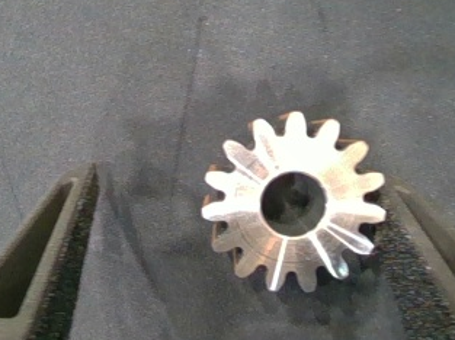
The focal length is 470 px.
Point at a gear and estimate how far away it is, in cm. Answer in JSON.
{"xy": [287, 211], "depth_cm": 11.9}
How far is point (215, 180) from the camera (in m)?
0.113
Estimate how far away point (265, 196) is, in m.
0.118
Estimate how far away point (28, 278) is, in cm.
8.9
